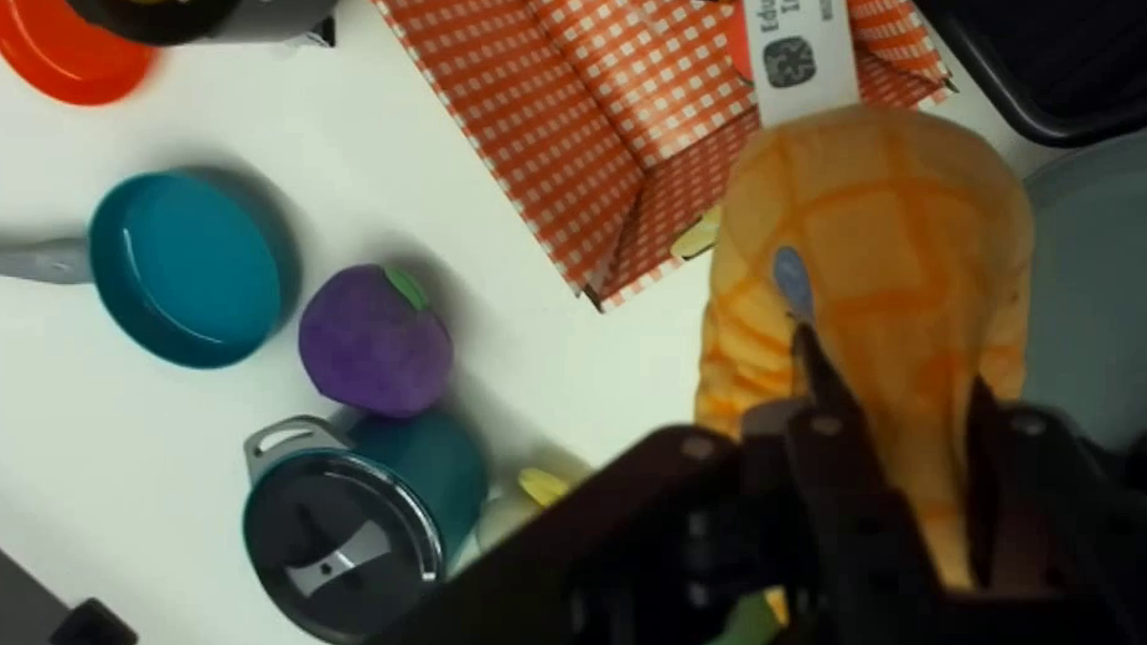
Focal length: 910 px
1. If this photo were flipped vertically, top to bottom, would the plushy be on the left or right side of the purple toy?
right
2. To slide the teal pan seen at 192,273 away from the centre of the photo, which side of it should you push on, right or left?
right
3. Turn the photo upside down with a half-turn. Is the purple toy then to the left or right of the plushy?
right
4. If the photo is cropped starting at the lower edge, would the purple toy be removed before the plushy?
yes
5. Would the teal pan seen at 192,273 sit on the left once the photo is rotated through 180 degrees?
no
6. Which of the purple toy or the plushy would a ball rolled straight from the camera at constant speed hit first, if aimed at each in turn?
the plushy
